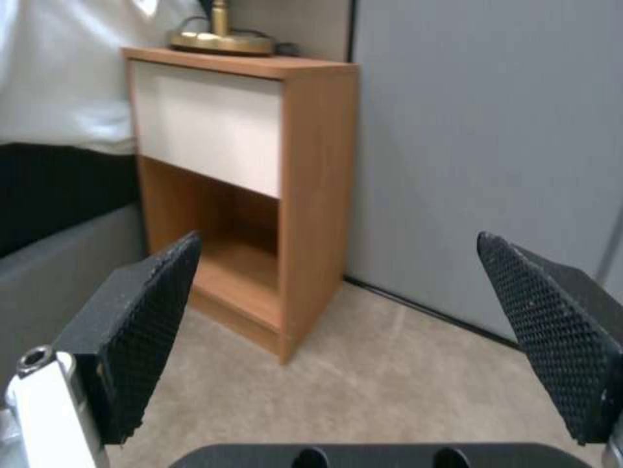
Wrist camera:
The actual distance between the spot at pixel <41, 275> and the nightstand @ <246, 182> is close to 39.4 cm.
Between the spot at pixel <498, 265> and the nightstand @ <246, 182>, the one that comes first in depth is the spot at pixel <498, 265>.
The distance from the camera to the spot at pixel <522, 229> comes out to 65.3 cm.
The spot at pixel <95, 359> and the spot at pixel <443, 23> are 71.8 cm apart.
